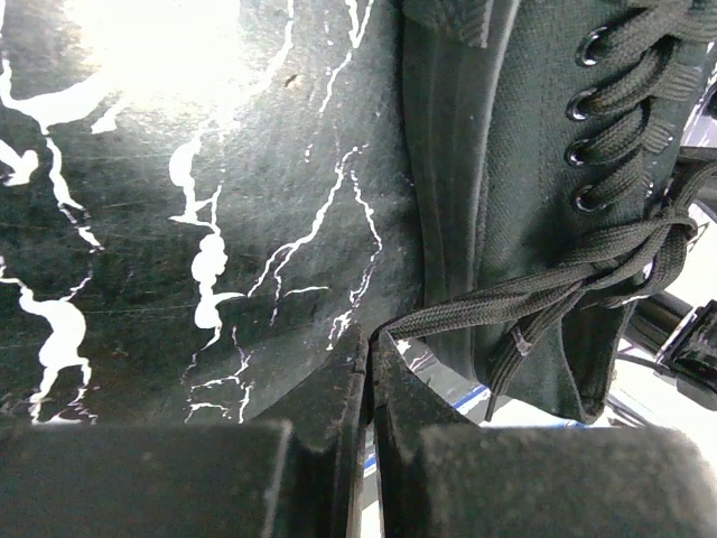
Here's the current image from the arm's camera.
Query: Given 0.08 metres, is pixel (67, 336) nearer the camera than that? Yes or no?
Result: no
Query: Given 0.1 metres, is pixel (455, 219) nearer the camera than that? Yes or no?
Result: no
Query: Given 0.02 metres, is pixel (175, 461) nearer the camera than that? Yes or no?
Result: no
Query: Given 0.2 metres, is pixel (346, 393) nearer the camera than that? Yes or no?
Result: yes
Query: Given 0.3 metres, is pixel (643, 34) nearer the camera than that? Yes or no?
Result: yes
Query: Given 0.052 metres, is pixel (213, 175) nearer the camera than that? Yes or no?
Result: no
